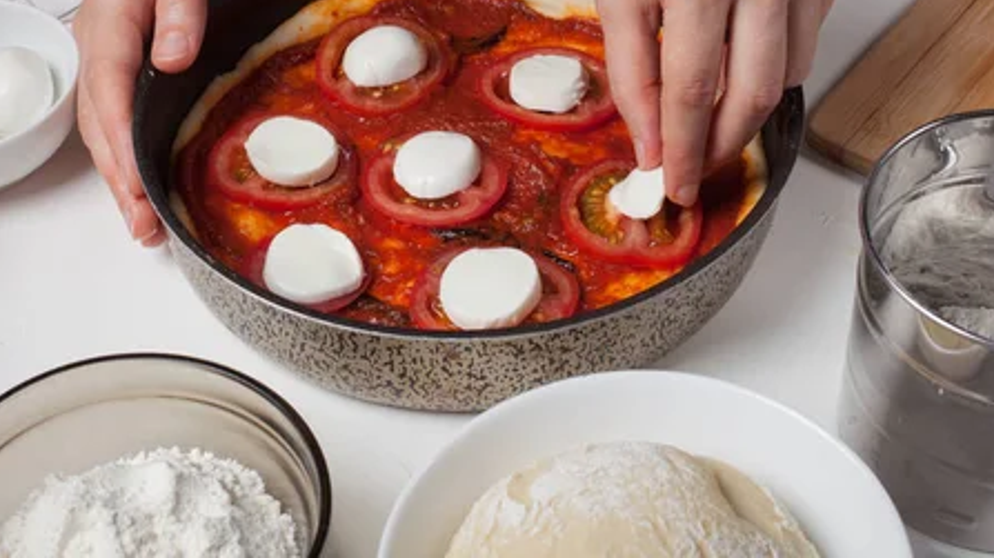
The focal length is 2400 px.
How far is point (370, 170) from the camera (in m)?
0.97
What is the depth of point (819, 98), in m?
1.01
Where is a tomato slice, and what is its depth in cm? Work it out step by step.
Position in the image: (545, 310)
Endpoints: (412, 299), (579, 290)
Size in the image = √((579 - 412)² + (299 - 290)²) = 167 px
True size ≈ 6.3 cm
Depth = focal length × true size / size in the image = 2400 × 6.3 / 167 = 90.5 cm
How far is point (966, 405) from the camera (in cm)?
78.5
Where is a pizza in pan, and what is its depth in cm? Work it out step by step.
Position in the image: (439, 165)
Endpoints: (176, 138), (759, 196)
Size in the image = √((759 - 176)² + (196 - 138)²) = 586 px
True size ≈ 23.5 cm
Depth = focal length × true size / size in the image = 2400 × 23.5 / 586 = 96.2 cm
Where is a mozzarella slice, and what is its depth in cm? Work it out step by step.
Position in the image: (490, 287)
Endpoints: (441, 296), (541, 279)
Size in the image = √((541 - 441)² + (296 - 279)²) = 101 px
True size ≈ 3.7 cm
Depth = focal length × true size / size in the image = 2400 × 3.7 / 101 = 87.9 cm
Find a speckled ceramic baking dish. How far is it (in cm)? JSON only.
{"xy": [408, 350], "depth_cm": 83.0}
